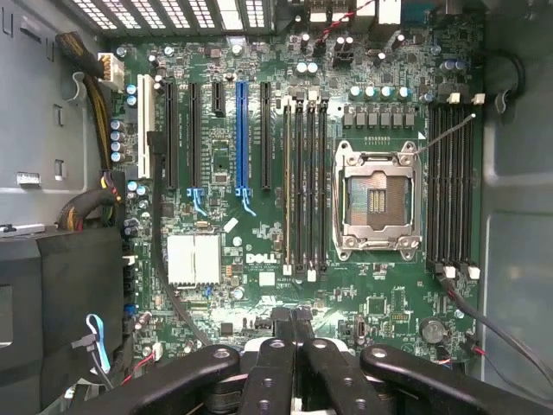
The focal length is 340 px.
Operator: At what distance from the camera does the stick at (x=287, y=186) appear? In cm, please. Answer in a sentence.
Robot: The estimated depth of the stick at (x=287, y=186) from the camera is 28.5 cm.
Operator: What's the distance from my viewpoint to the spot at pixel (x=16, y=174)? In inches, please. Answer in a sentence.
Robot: The camera is separated from the spot at pixel (x=16, y=174) by 7.9 in.
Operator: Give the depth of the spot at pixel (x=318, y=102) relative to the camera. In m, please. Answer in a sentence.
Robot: The distance from the camera to the spot at pixel (x=318, y=102) is 0.289 m.
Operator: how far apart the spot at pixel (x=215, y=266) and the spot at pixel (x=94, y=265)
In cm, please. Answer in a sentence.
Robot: The distance separating the spot at pixel (x=215, y=266) and the spot at pixel (x=94, y=265) is roughly 9.5 cm.
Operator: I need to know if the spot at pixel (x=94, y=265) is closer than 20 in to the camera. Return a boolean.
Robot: True
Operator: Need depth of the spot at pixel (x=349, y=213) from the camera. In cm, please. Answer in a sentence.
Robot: The z-distance from the camera to the spot at pixel (x=349, y=213) is 29.4 cm.
